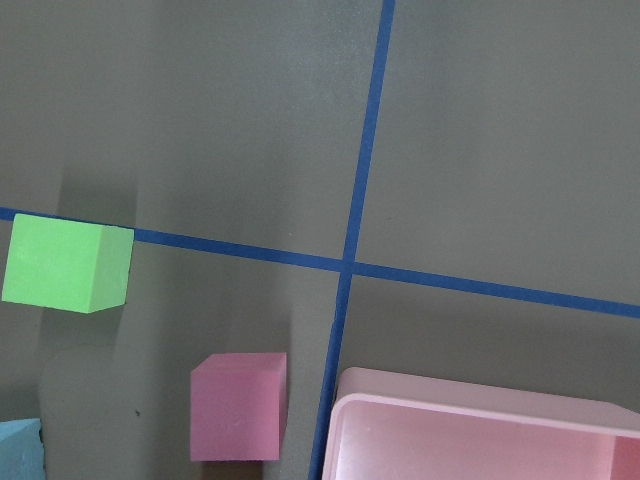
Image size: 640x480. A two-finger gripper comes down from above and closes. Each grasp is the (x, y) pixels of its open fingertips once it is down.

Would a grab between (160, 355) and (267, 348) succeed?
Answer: No

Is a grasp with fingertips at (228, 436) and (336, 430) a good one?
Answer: No

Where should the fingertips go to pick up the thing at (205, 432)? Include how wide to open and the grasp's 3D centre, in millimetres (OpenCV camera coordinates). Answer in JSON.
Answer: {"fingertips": [[187, 400], [296, 401]], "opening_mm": 81, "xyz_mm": [-58, 120, 341]}

